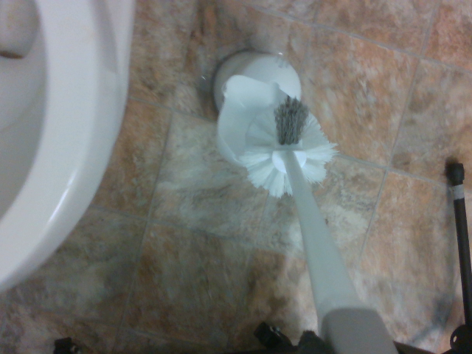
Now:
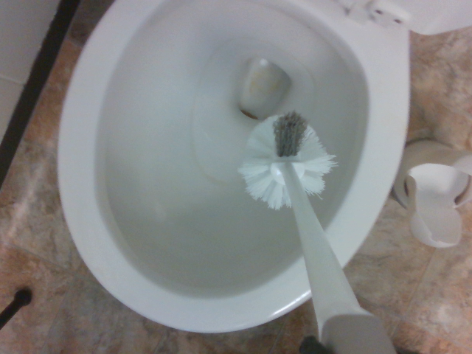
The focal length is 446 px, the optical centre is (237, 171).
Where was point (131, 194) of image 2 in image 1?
out of view
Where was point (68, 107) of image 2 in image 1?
out of view
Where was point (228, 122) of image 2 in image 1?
out of view
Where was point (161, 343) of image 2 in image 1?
out of view
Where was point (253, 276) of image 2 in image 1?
out of view
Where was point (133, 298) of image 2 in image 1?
out of view
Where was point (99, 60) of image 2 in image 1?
out of view
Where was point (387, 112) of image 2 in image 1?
[71, 12]
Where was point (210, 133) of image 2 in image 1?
out of view
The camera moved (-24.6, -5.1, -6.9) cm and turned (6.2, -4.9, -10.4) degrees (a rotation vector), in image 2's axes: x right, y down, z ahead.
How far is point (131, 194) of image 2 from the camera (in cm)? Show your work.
Same point in image 1: out of view, so can't triangulate
Depth ≈ 53.7 cm
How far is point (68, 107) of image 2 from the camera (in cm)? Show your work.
Same point in image 1: out of view, so can't triangulate
Depth ≈ 46.4 cm
